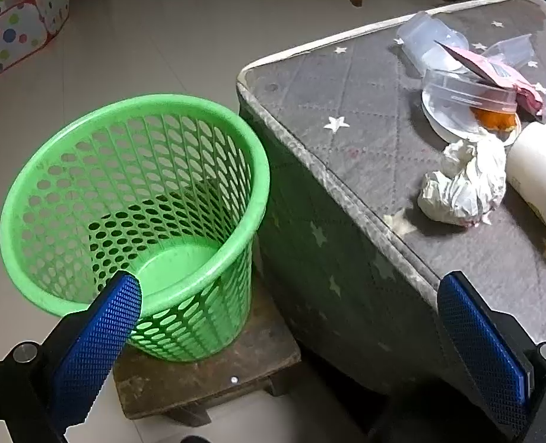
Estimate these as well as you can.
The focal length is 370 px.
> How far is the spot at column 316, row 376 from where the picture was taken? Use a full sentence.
Along the camera's viewing axis, the spot at column 316, row 376 is 0.787 meters out.
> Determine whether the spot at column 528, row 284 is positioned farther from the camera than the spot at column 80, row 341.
Yes.
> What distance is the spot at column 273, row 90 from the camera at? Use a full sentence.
The scene depth at the spot at column 273, row 90 is 0.342 meters.
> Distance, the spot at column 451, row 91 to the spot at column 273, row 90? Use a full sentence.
The spot at column 273, row 90 lies at a distance from the spot at column 451, row 91 of about 0.170 meters.
